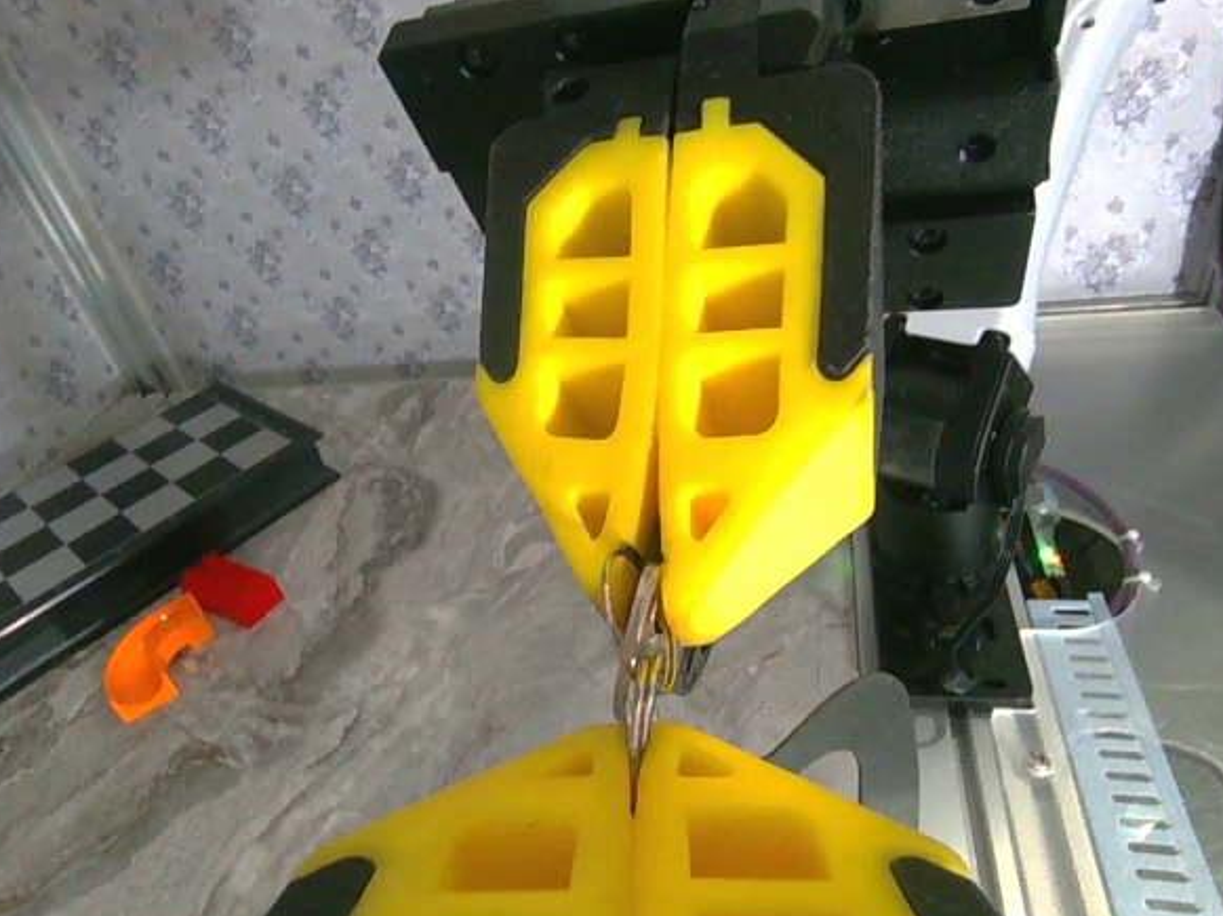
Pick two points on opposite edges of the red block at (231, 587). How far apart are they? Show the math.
True size ≈ 3.4 cm
Edge pixels: (220, 615), (242, 565)
Apparent size = √((242 - 220)² + (615 - 565)²) = 55 px
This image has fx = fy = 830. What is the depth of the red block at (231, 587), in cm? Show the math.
Distance = focal length · true size / apparent size = 830 · 3.4 / 55 = 51.3 cm
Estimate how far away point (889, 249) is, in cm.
14.6
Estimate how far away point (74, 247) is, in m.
0.810
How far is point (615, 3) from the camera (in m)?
0.115
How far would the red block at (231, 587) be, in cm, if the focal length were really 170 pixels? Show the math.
Distance = focal length · true size / apparent size = 170 · 3.4 / 55 = 10.5 cm
